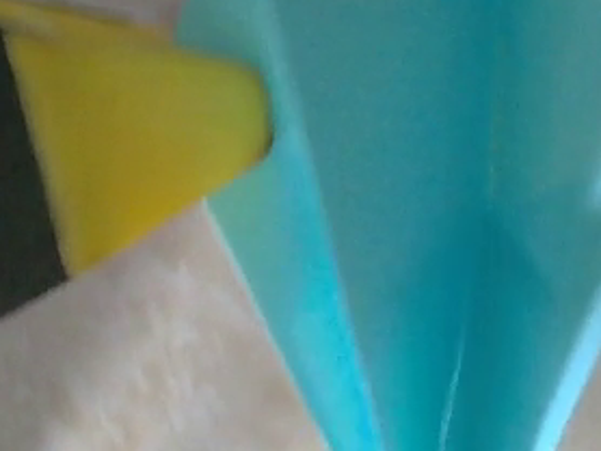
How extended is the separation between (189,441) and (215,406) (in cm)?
2.1

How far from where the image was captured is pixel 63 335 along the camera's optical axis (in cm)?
35.7

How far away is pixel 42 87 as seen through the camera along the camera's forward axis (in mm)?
121

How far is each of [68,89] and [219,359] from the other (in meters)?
0.18

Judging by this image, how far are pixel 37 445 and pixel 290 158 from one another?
28.2cm

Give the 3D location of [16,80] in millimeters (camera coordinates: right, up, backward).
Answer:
(-38, 19, -120)

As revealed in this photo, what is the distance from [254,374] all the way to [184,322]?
3.7 centimetres

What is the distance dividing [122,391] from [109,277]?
0.04 m

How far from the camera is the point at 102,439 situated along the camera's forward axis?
1.122 feet

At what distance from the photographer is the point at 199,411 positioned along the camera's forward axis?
298 mm

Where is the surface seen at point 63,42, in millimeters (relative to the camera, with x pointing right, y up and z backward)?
(-32, 25, -121)

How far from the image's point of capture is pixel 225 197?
15.3cm

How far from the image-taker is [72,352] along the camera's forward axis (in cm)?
35.4

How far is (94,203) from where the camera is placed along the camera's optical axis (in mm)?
126

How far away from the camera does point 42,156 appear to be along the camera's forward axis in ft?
0.40

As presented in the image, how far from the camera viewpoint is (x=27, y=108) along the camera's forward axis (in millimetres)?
121

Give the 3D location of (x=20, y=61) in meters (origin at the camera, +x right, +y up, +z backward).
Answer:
(-0.037, 0.022, -0.119)

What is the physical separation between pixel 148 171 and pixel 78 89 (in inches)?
0.60
